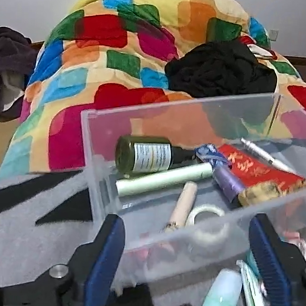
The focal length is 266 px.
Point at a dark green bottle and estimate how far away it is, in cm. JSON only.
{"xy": [145, 155], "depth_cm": 25.8}
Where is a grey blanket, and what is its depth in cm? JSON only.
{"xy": [16, 220], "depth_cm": 22.6}
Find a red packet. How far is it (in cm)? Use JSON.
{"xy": [257, 172], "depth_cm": 30.3}
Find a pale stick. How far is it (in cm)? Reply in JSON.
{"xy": [164, 179], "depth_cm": 27.4}
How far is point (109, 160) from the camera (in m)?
0.298
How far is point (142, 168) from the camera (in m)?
0.260
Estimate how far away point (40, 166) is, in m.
0.385
